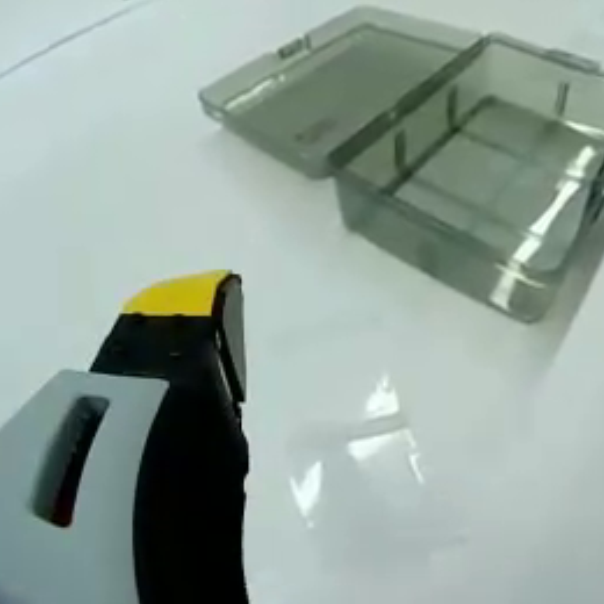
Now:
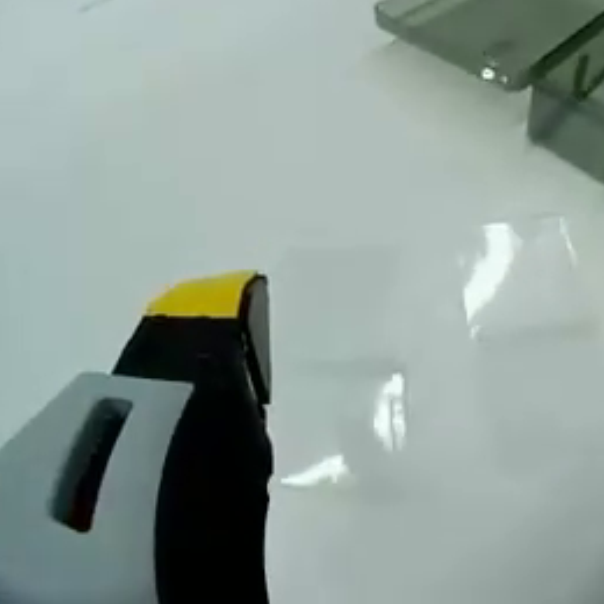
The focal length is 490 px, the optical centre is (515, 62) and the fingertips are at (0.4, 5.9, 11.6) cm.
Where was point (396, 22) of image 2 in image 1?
[219, 109]
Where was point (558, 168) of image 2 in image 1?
[374, 258]
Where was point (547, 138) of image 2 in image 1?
[363, 226]
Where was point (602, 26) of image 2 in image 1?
[425, 97]
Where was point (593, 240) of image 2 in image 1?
[411, 336]
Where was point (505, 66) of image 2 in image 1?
[315, 152]
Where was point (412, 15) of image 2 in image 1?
[235, 101]
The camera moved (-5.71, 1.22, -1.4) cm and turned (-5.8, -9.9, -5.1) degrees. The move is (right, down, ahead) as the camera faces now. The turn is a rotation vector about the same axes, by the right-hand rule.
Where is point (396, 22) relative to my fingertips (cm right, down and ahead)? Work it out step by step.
Match in image 1: (219, 109)
Lens distortion: too large to triangulate
Depth ≈ 28.5 cm
Right of the camera ≈ -7.1 cm
Down from the camera ≈ -2.4 cm
From the fingertips = (right, down, depth) − fingertips = (-7.1, -2.4, 28.5) − (0.4, 5.9, 11.6) = (-7.5, -8.3, 16.9) cm
Between the fingers? no
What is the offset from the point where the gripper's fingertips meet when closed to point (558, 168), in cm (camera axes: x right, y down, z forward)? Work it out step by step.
Match in image 1: (374, 258)
Lens distortion: too large to triangulate
Depth ≈ 24.6 cm
Right of the camera = (x − centre x) × depth ÷ focal length = (558 − 515) × 24.6 ÷ 490 = 2.2 cm
Down from the camera = (y − centre y) × depth ÷ focal length = (168 − 62) × 24.6 ÷ 490 = 5.3 cm
From the fingertips = (right, down, depth) − fingertips = (2.2, 5.3, 24.6) − (0.4, 5.9, 11.6) = (1.8, -0.6, 13.0) cm
Between the fingers? no
